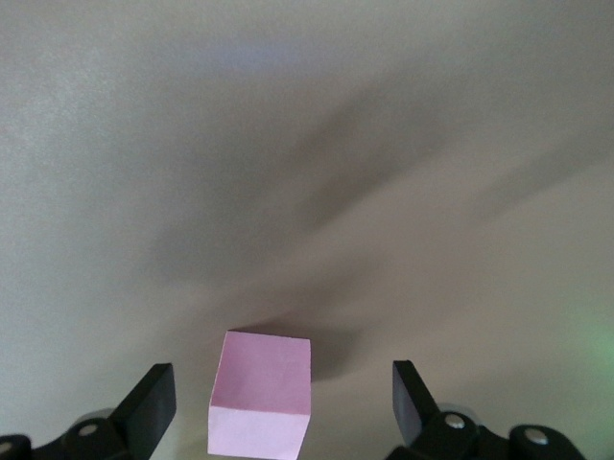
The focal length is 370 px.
### In this image, is the surface at [70, 373] over 100 mm away from the camera? Answer in JSON.
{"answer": true}

### Tell me the distance from the viewpoint to the surface at [423, 44]. (Unit: mm) Answer in JSON.
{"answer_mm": 166}

### The surface at [68, 187]: more than 300 mm from the lens or not? Answer in JSON.
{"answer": false}

### Between the surface at [423, 44] and the surface at [451, 73], what's the distance? (Unit: mm) Answer in JSON.
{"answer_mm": 20}

